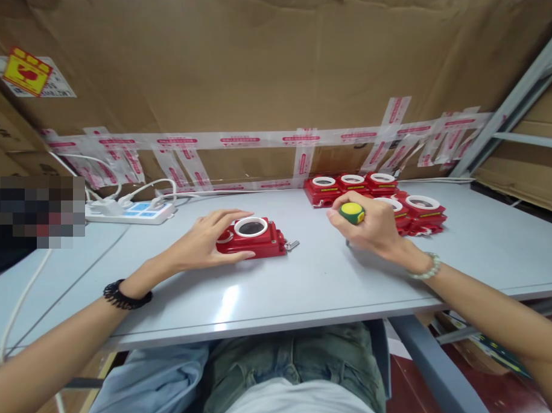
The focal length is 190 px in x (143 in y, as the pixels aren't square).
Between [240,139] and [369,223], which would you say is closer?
[369,223]

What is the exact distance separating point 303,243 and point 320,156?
11.00 inches

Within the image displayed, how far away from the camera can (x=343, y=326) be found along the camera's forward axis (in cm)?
42.8

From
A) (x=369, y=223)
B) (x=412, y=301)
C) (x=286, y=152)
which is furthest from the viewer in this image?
(x=286, y=152)

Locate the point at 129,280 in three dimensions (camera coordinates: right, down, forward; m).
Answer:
(-0.184, 0.122, 0.245)

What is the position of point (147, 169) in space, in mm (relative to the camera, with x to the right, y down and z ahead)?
(-325, -124, 482)

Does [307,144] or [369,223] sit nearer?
[369,223]

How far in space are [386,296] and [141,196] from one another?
0.69m

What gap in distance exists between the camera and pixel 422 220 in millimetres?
352

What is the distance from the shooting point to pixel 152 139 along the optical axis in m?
0.40

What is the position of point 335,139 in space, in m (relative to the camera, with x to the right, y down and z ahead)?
(0.135, -0.201, 0.423)

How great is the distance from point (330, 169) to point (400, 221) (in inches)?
9.67

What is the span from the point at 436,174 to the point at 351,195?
538 mm

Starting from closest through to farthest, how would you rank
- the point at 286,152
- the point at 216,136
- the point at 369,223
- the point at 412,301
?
the point at 369,223, the point at 412,301, the point at 216,136, the point at 286,152

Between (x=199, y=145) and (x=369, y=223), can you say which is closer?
(x=369, y=223)

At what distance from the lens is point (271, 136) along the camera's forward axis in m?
0.41

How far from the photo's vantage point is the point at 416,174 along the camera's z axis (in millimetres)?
567

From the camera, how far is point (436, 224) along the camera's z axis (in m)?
0.36

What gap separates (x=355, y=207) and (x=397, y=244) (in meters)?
0.09

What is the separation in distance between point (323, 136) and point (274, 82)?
0.522ft

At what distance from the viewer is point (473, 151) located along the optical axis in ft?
1.65

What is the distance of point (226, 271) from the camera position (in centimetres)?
30.7

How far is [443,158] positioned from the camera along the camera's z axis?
51.3 cm
